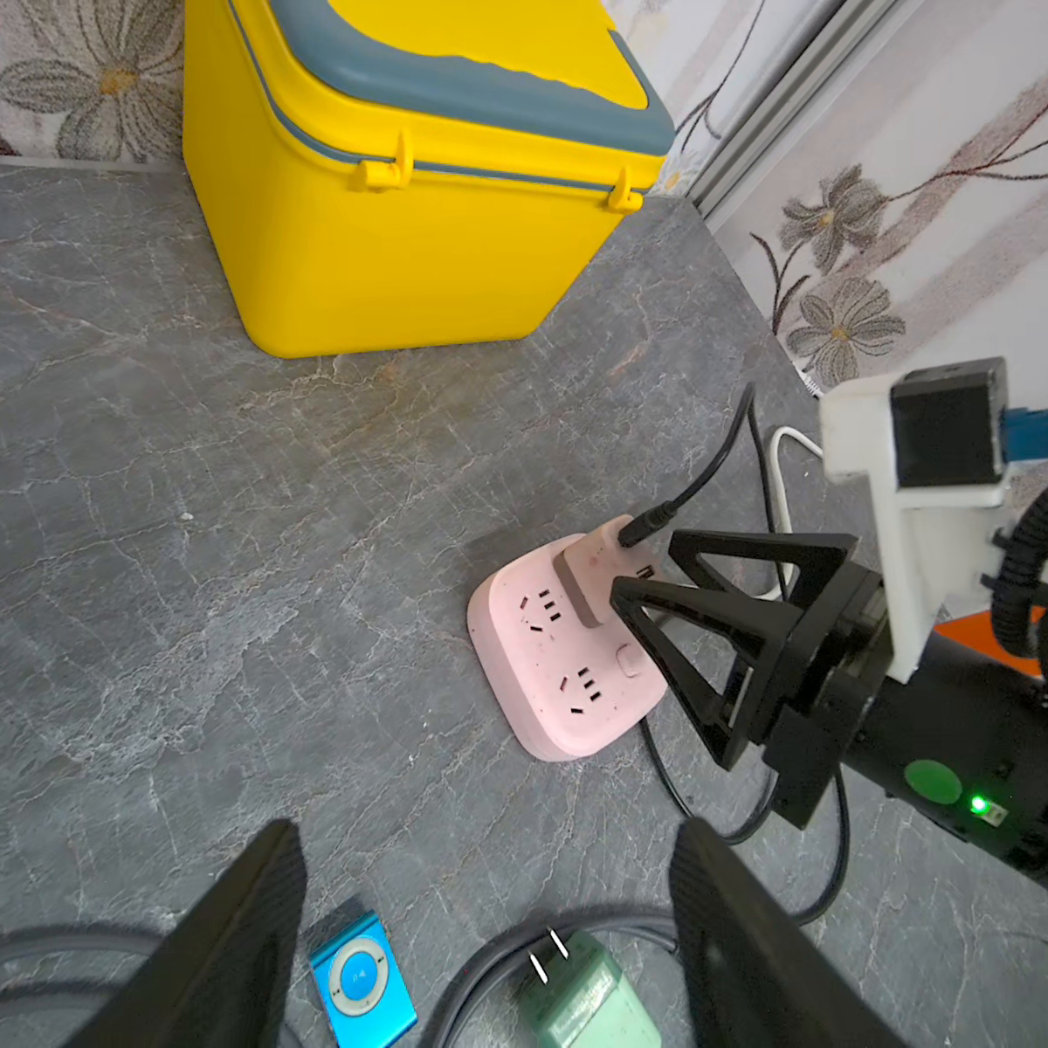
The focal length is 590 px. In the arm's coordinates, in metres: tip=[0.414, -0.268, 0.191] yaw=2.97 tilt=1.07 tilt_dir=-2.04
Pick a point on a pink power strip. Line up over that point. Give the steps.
Pink power strip: pixel (536, 688)
Where the gripper would land: (272, 868)
Gap right in the picture ≈ 0.106 m
Gap up in the picture ≈ 0.070 m
Picture right, in the arm's axes = (cos(yaw), sin(yaw)) = (cos(2.97), sin(2.97)) = (-0.985, 0.171)
Picture up, in the arm's axes = (-sin(yaw), cos(yaw)) = (-0.171, -0.985)
Move = gap right × picture right + gap up × picture up = 0.106 × (-0.985, 0.171) + 0.070 × (-0.171, -0.985) = (-0.116, -0.051) m
New position = tip + move = (0.414, -0.268) + (-0.116, -0.051) = (0.298, -0.319) m
Length of the move = √((-0.116)² + (-0.051)²) = 0.127 m
Lined up before moving (within 0.02 m)? 0.127 ≥ 0.02, so no
